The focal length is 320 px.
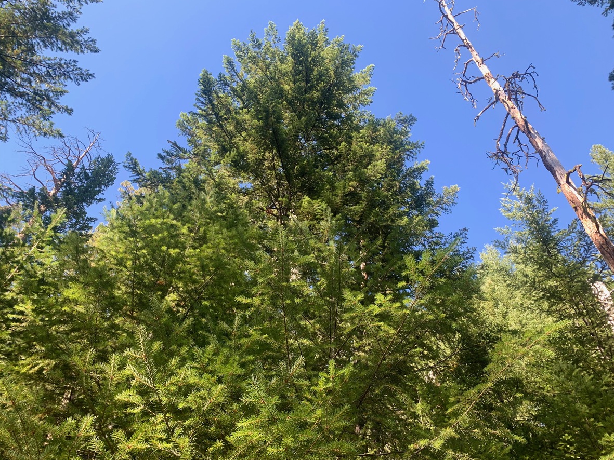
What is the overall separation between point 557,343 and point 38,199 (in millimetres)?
19966

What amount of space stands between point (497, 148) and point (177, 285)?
9.74 metres

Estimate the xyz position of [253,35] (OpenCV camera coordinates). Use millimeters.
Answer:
(-1847, -6822, 11144)

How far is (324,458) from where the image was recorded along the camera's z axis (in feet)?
7.79

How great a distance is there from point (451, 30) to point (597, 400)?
12.4m

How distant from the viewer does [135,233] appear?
4.51 m

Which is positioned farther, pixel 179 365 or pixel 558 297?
pixel 558 297

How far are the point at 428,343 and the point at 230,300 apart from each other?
3377 mm

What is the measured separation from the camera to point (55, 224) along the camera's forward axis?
534 cm

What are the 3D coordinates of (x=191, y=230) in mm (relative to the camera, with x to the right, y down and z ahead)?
(-2136, 4, 5905)

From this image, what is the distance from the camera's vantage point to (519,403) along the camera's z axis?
13.2 ft

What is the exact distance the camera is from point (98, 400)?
9.26ft

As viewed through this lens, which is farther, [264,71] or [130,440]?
[264,71]

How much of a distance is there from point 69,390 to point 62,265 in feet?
5.45

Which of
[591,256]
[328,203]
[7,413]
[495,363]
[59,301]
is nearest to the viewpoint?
[7,413]

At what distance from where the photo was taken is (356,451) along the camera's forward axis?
2.90m

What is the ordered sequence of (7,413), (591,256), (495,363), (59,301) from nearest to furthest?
(7,413), (495,363), (59,301), (591,256)

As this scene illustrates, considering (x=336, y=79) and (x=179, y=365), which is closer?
(x=179, y=365)

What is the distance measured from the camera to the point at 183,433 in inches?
104

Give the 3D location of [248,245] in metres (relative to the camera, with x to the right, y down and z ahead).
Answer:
(-0.86, 0.23, 4.73)

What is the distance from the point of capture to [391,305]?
324cm

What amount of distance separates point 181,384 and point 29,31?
50.8 feet

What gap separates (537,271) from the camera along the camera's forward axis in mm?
8408
